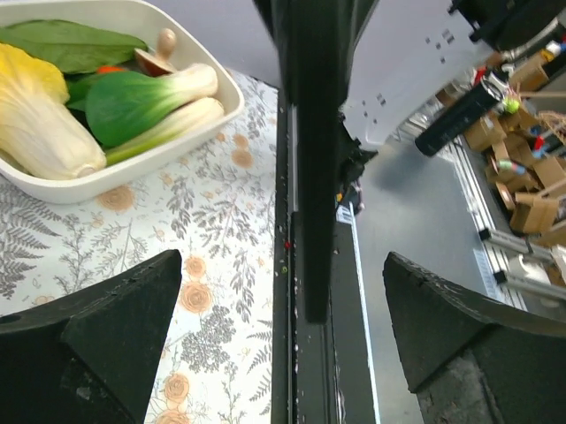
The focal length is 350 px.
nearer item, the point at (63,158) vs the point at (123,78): The point at (63,158)
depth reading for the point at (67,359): 7.3 centimetres
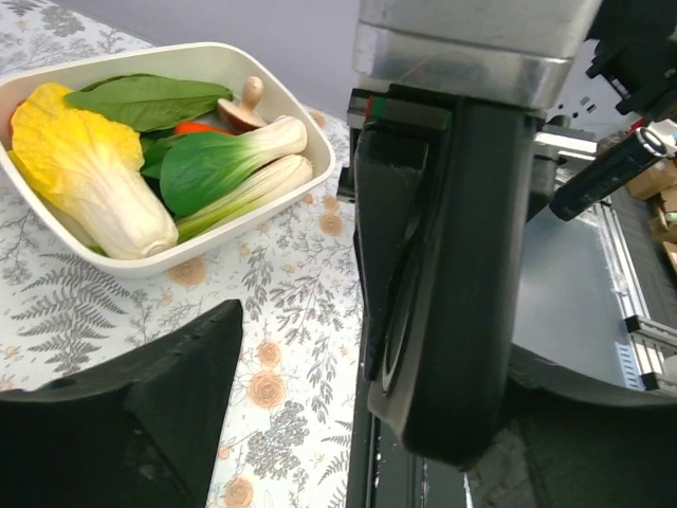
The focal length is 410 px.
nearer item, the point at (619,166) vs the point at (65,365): The point at (65,365)
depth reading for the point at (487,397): 7.1 centimetres
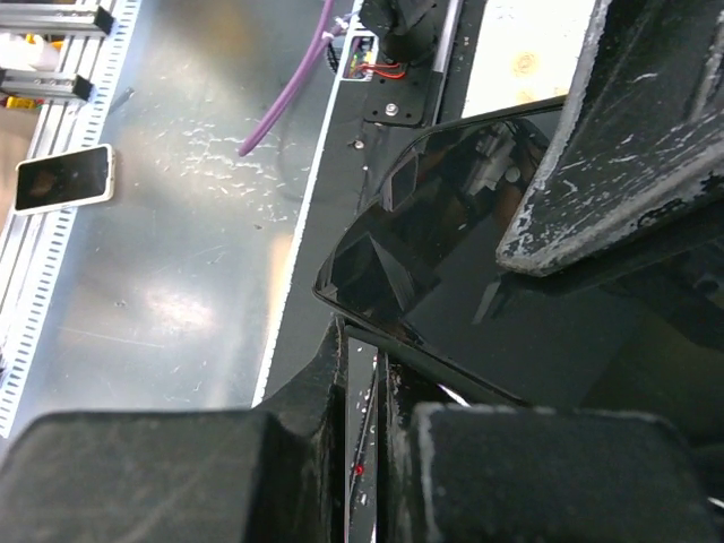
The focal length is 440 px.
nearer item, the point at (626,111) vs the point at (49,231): The point at (626,111)
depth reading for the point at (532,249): 7.8 centimetres
